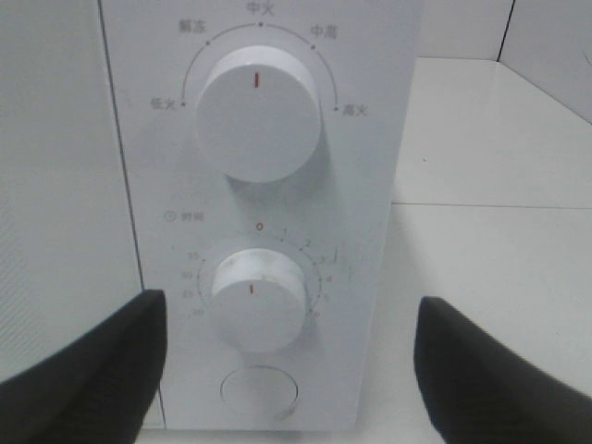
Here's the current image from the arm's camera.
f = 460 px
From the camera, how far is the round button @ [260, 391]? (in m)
0.193 m.
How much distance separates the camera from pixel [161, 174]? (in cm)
14.6 cm.
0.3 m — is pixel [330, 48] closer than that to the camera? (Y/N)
Y.
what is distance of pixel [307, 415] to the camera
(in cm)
20.2 cm.
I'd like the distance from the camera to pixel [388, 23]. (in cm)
12.8 cm.
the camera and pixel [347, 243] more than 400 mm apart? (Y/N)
N.
